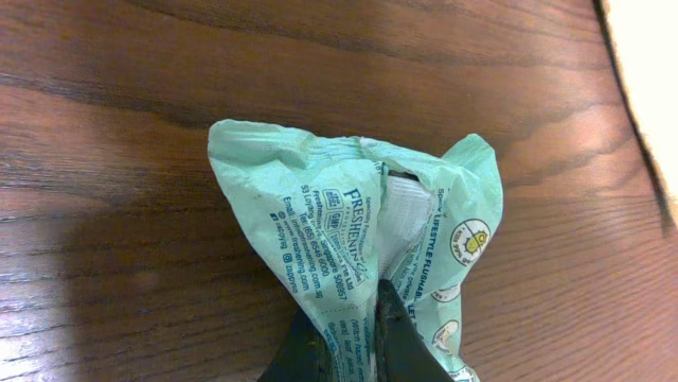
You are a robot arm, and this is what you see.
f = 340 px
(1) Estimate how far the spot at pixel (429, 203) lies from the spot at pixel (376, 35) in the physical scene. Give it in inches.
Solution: 2.4 inches.
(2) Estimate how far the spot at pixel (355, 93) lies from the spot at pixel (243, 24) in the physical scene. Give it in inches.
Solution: 1.5 inches.
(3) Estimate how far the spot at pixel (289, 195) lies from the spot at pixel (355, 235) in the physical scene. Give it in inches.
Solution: 0.7 inches.
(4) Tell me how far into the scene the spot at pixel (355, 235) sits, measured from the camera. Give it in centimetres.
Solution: 7.7 centimetres.
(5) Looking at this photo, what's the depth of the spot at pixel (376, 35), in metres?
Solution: 0.112 metres.
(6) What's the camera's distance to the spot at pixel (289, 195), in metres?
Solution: 0.073 metres.
